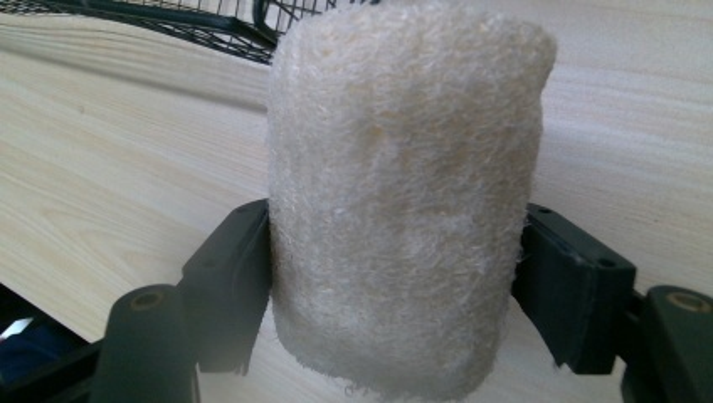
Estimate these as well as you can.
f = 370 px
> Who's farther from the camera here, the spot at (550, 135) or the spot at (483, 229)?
the spot at (550, 135)
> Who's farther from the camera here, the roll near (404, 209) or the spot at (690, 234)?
the spot at (690, 234)
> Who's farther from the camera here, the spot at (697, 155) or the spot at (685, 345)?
the spot at (697, 155)
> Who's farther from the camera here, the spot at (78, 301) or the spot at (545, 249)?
the spot at (78, 301)
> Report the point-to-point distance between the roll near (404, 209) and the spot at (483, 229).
1.6 cm
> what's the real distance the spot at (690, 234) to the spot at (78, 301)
33.9 cm
